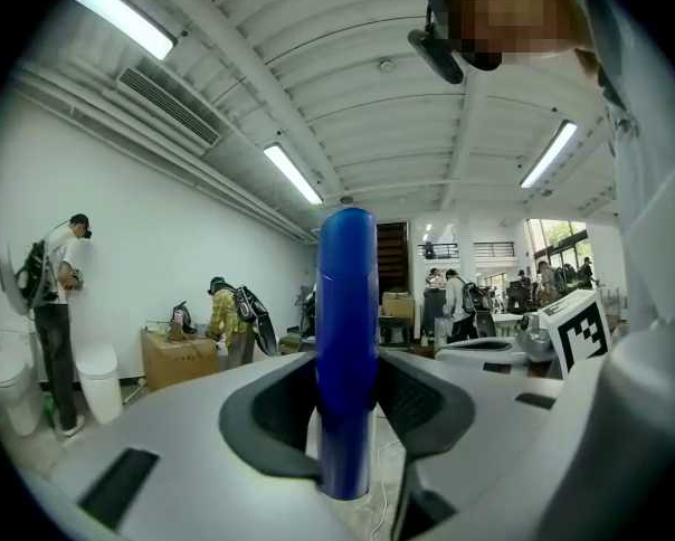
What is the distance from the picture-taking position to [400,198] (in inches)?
108.60

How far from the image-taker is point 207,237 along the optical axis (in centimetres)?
204.4

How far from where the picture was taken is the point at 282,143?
5.530 feet

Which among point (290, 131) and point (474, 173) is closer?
point (290, 131)

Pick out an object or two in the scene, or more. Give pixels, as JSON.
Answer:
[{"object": "bottle", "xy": [348, 320]}]

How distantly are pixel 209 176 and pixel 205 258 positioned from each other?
109.8 cm

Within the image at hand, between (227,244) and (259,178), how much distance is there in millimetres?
1139

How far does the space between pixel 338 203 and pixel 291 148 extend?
1461 millimetres

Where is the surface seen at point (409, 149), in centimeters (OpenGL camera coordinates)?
(86.1, 147.7, -168.1)

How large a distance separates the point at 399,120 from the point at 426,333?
126.02 inches

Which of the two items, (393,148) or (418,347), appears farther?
(418,347)

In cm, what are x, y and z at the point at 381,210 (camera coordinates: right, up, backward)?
(84.6, 115.9, -308.3)

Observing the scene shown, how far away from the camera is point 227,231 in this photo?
236.0 cm

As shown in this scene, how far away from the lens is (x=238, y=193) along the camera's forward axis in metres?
2.129

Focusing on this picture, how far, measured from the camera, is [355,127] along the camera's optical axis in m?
1.473

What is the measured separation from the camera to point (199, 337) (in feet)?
4.758

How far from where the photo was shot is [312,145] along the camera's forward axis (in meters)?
1.638
